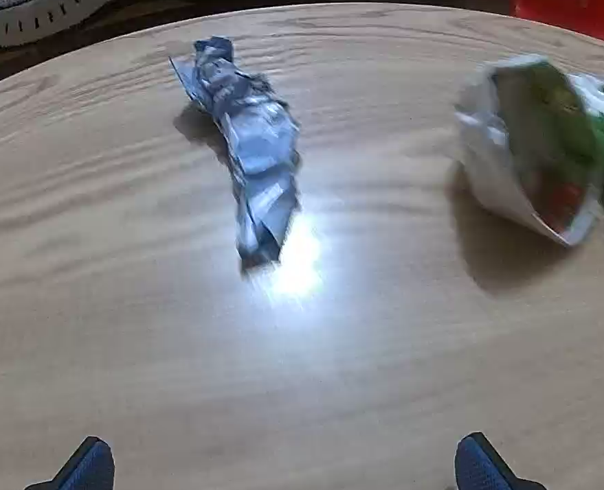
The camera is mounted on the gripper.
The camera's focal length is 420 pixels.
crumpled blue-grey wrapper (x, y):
x=255, y=150
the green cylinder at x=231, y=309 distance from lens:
Green cylinder not found.
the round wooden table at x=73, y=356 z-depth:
5.4 inches.
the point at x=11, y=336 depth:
5.5 inches.
